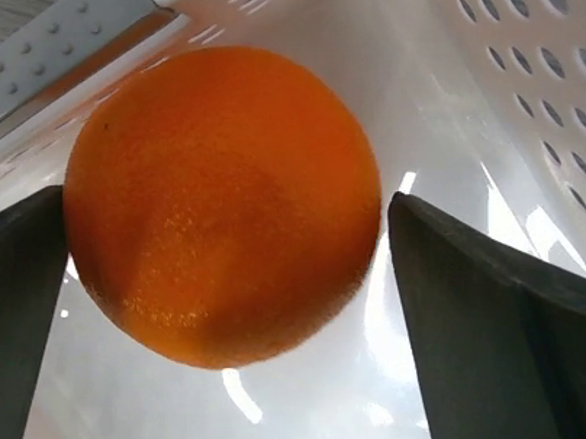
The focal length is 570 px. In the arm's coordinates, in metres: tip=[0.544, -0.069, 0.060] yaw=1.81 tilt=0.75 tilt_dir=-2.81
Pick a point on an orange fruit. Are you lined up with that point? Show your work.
Orange fruit: pixel (222, 193)
Where the gripper would land if it went straight down: (228, 201)
Gap right in the image ≈ 0.003 m
Gap up in the image ≈ 0.011 m
Image right, in the arm's axes = (cos(yaw), sin(yaw)) = (cos(1.81), sin(1.81)) = (-0.237, 0.972)
Image up, in the arm's axes = (-sin(yaw), cos(yaw)) = (-0.972, -0.237)
Move = gap right · image right + gap up · image up = 0.003 · (-0.237, 0.972) + 0.011 · (-0.972, -0.237) = (-0.011, 0.000) m
New position = tip + move = (0.544, -0.069) + (-0.011, 0.000) = (0.533, -0.069) m
Length of the move = √((-0.011)² + 0.000²) = 0.011 m
Lined up (within 0.02 m)? 0.011 < 0.02, so yes
